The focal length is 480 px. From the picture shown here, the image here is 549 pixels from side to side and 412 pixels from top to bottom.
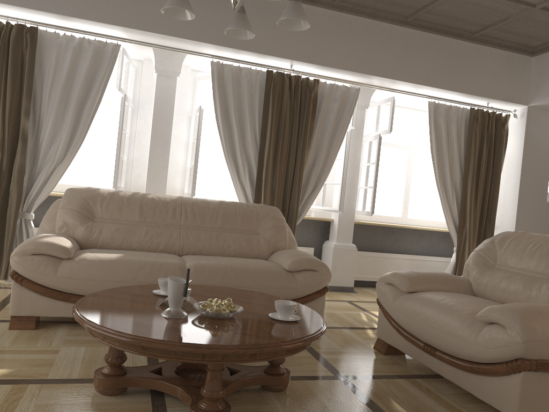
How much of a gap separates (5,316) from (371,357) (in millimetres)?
2413

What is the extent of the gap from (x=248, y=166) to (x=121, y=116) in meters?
1.29

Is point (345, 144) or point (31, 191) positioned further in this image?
point (345, 144)

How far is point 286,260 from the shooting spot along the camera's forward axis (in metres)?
3.49

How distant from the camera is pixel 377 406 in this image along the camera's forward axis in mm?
2284

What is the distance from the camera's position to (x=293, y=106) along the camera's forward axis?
4.73 m

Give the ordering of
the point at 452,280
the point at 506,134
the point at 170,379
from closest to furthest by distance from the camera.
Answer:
the point at 170,379 < the point at 452,280 < the point at 506,134

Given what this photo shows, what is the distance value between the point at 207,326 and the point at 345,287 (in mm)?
3594

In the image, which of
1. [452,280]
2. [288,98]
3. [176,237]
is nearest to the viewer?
[452,280]

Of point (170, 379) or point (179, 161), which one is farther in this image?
point (179, 161)

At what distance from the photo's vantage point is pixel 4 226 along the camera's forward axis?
410cm

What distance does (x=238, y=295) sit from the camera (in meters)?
2.62

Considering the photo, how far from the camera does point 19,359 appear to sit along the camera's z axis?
7.95 feet

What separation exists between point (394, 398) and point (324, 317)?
1.61 meters

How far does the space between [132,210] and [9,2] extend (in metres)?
1.99

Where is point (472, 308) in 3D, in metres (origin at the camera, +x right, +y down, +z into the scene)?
(1.05, 0.54, 2.52)

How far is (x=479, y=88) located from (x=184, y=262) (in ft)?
12.6

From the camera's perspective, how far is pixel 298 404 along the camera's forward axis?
7.26ft

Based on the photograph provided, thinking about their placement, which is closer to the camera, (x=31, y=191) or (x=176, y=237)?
(x=176, y=237)

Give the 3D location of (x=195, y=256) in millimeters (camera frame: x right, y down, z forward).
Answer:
(-567, 366, 3434)

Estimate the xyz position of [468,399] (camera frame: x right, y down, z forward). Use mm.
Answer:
(1013, 1013, 2484)

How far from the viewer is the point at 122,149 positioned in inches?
188

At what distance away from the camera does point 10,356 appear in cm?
245
